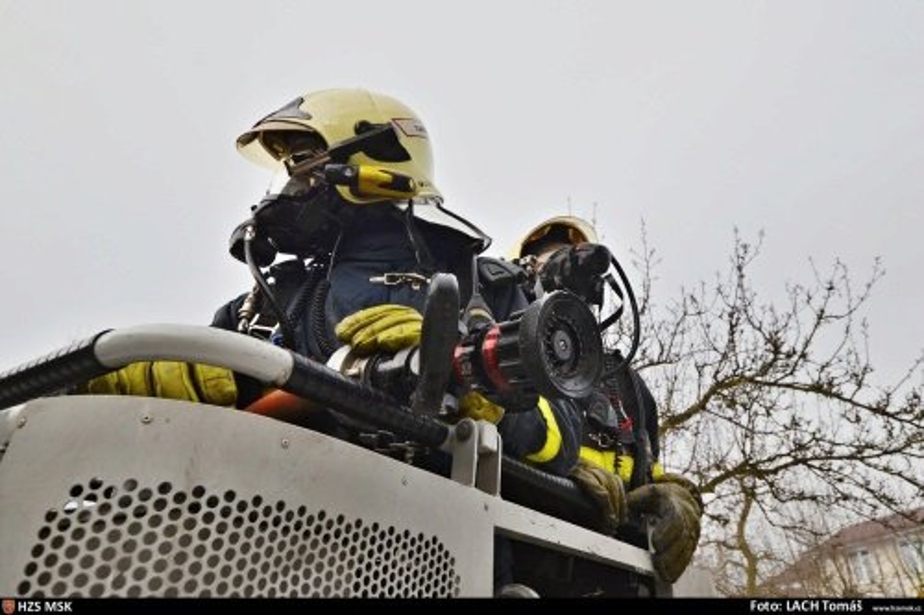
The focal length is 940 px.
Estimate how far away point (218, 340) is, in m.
1.08
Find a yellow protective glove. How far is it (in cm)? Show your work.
Position in the image: (169, 383)
Opposite edges: (89, 381), (235, 385)
Apparent span = sqrt((235 - 89)^2 + (385 - 381)^2) = 146 px
Actual span ≈ 19.9 cm
Depth = focal length * actual span / apparent span = 940 * 19.9 / 146 = 128.1 cm
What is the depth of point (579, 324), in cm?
140.7
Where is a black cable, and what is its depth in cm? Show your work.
Position in the image: (268, 290)
Opposite edges: (244, 231), (292, 349)
Apparent span = sqrt((292 - 244)^2 + (349 - 231)^2) = 127 px
Actual span ≈ 22.1 cm
Depth = focal length * actual span / apparent span = 940 * 22.1 / 127 = 163.6 cm
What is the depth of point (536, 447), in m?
1.59
